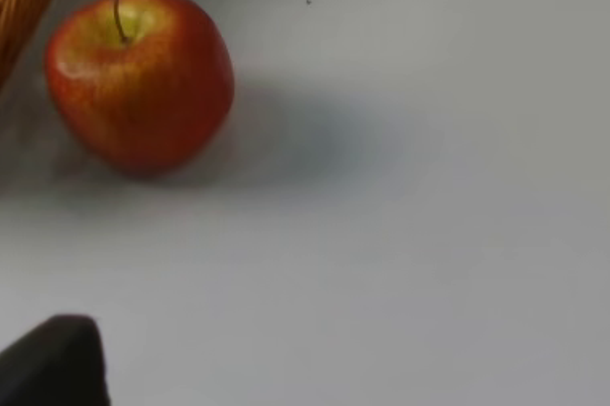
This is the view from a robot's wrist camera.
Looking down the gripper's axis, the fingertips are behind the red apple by 28.8 cm.
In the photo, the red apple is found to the left of the gripper.
